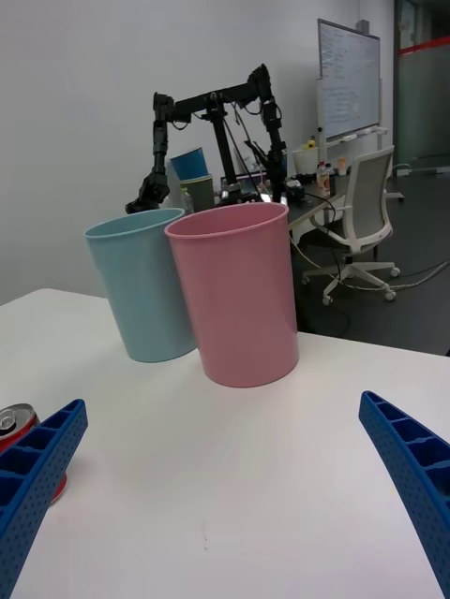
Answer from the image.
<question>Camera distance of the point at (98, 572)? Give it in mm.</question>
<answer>Close to 312 millimeters.</answer>
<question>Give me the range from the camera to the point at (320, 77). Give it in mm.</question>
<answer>It's roughly 3047 millimeters from the lens.</answer>
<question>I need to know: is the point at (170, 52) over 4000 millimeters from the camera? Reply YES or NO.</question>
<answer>NO</answer>
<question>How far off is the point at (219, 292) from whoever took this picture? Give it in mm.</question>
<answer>That's 447 millimeters.</answer>
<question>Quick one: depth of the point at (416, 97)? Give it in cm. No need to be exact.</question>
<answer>590 centimeters, roughly.</answer>
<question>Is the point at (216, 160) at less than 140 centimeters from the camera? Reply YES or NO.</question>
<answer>NO</answer>
